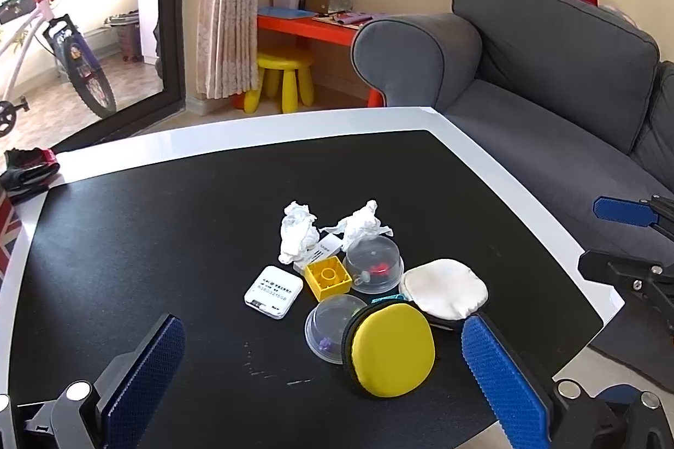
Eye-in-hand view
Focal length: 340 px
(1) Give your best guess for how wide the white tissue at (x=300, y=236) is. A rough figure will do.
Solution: about 39 millimetres
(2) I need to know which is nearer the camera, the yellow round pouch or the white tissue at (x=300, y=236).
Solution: the yellow round pouch
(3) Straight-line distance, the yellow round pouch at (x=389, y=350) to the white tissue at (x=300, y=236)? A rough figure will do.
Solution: about 132 millimetres
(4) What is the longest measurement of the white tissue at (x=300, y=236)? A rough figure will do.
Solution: about 55 millimetres
